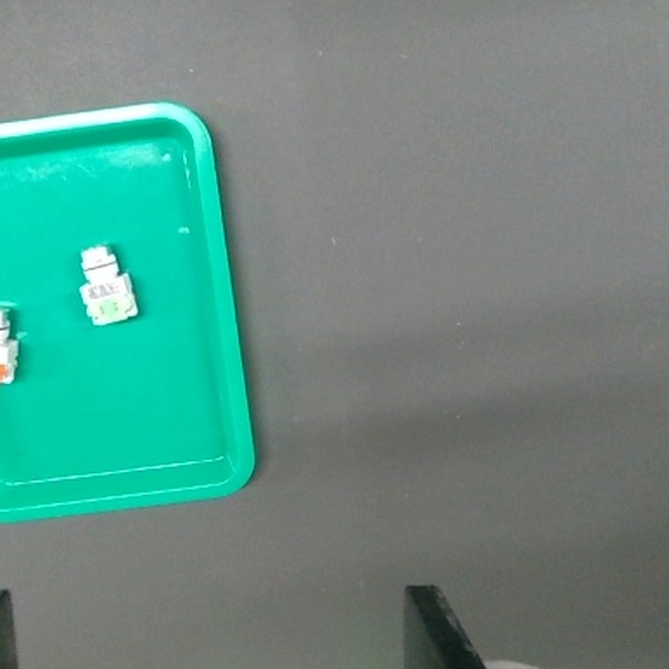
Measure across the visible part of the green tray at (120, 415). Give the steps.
Real size ≈ 33.0 cm
Opposite edges: (38, 120), (92, 511)
Size in the image = sqrt((92 - 38)^2 + (511 - 120)^2) = 395 px
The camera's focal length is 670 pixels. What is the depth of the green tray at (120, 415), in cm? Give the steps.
Distance = focal length * real size / size in the image = 670 * 33.0 / 395 = 56.0 cm
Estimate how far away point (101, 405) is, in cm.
60.0
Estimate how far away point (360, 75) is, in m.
0.53
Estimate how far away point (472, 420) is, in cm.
61.1
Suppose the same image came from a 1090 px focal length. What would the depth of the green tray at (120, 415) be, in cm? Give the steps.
Distance = focal length * real size / size in the image = 1090 * 33.0 / 395 = 91.1 cm
